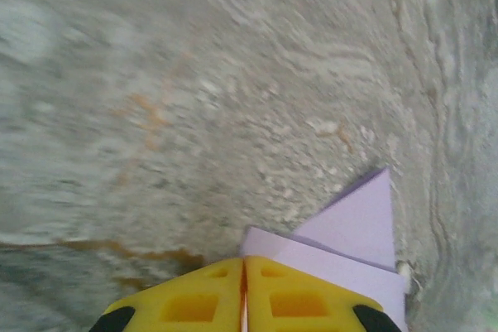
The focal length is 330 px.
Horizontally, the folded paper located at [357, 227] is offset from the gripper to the right.
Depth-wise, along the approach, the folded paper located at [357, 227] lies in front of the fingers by 3.2 cm.
